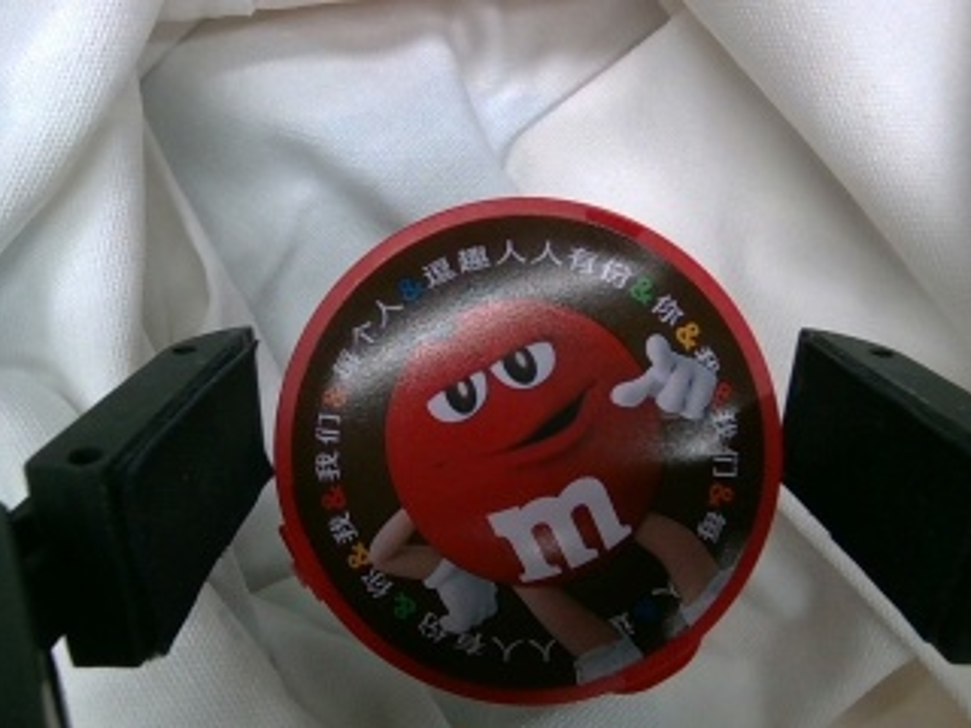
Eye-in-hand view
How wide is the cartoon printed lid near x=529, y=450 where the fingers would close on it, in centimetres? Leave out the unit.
5.8
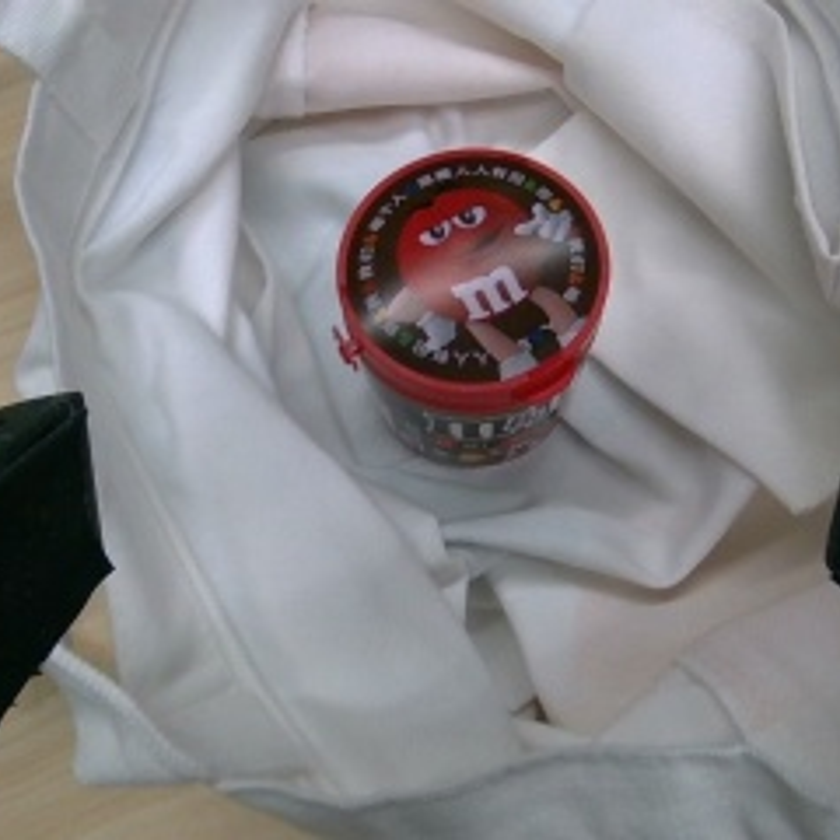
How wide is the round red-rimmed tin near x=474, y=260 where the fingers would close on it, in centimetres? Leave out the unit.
5.9
